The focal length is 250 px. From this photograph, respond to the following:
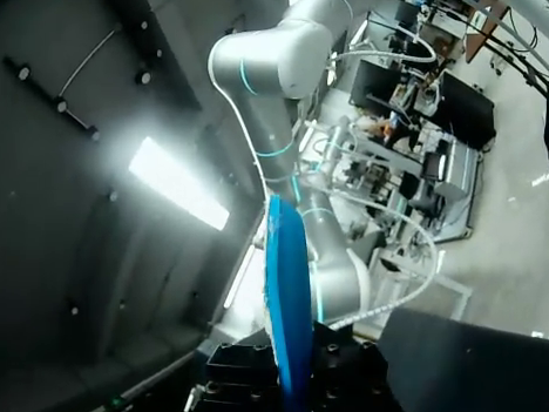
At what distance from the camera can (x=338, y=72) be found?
281.77 inches

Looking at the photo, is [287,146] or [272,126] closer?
[272,126]

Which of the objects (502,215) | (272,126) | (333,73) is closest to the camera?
(272,126)

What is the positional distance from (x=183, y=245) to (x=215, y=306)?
2300 millimetres

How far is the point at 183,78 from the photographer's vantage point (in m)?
2.432

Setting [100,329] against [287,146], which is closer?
[287,146]

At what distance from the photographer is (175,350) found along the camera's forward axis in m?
4.316

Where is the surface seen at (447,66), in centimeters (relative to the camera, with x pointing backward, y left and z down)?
(-311.1, -295.0, -266.4)

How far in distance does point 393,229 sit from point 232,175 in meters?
3.488

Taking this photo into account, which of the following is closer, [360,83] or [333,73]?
[360,83]

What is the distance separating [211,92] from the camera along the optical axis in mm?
3066

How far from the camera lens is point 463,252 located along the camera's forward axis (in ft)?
4.377

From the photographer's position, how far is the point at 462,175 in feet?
4.781

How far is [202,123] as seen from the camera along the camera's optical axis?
333.8 cm

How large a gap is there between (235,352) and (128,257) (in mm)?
3342

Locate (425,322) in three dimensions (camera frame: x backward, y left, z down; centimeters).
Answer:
(-38.7, -29.9, 22.7)

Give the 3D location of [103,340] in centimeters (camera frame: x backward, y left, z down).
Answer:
(-241.5, 241.8, 171.1)

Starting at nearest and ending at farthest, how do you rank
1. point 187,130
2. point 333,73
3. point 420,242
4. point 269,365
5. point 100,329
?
point 269,365 → point 420,242 → point 100,329 → point 187,130 → point 333,73

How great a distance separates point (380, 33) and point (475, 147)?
14.201 feet

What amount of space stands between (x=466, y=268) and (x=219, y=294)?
5839mm

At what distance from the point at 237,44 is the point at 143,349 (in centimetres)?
493.0

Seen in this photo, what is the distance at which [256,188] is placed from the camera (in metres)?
6.666

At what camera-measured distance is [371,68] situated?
1.760 metres
